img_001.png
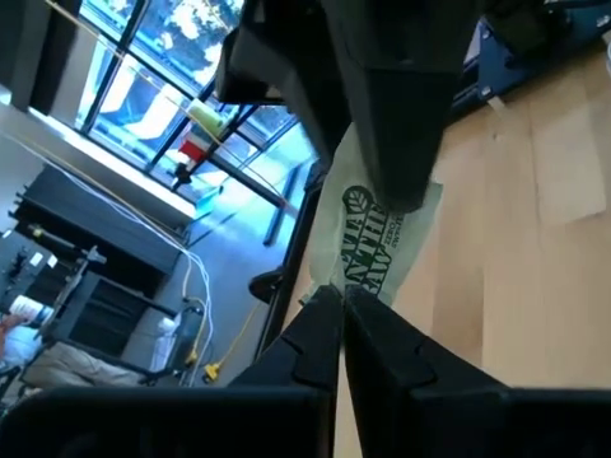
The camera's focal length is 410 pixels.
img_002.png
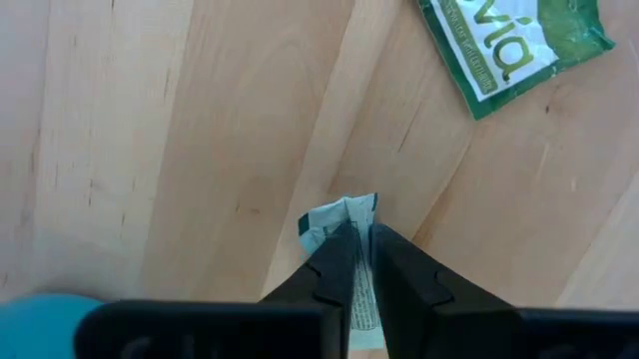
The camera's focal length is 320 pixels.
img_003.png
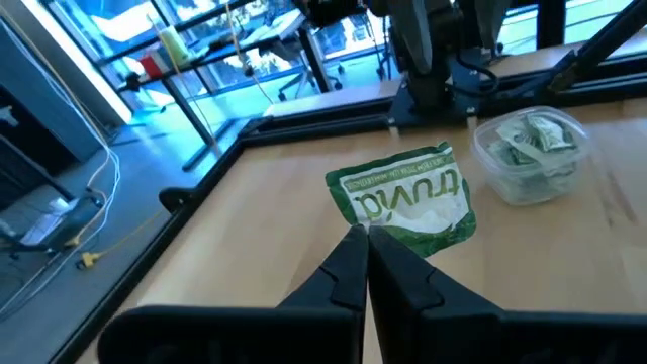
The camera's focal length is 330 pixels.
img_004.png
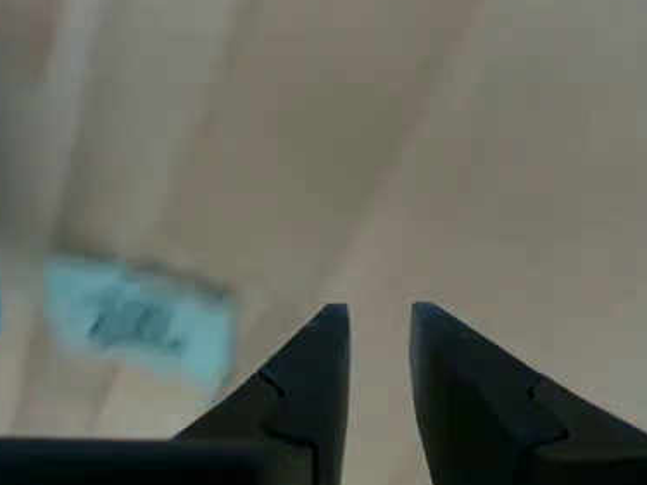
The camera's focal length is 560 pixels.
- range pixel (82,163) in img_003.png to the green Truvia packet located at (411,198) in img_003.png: 4.81 metres
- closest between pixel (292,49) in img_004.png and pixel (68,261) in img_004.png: Pixel (292,49) in img_004.png
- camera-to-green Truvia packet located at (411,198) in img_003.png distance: 0.12 metres
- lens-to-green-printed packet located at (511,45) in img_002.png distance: 0.08 metres
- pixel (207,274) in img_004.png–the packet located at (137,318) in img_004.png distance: 0.03 metres
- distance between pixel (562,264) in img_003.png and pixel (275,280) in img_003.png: 0.27 metres
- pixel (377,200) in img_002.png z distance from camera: 0.10 metres
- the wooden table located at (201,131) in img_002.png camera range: 0.10 metres
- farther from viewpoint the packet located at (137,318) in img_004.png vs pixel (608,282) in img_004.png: The packet located at (137,318) in img_004.png
